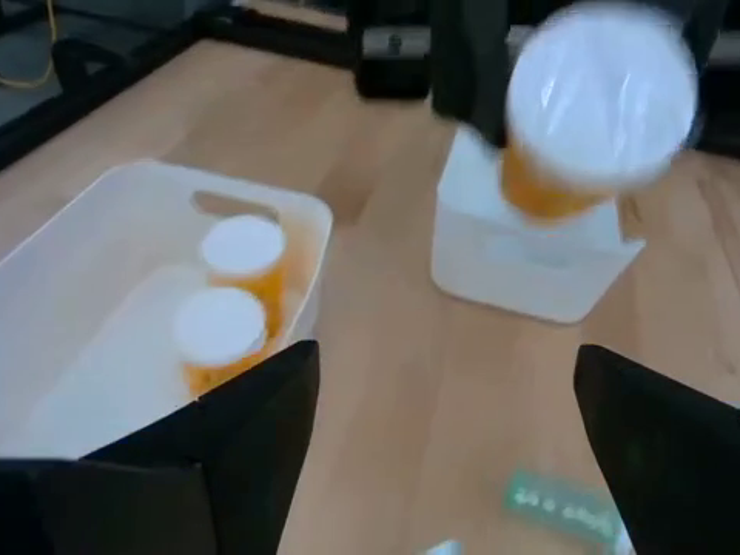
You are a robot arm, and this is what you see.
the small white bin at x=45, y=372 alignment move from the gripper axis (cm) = 20.8 left / 8.4 down
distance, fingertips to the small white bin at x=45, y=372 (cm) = 26.5
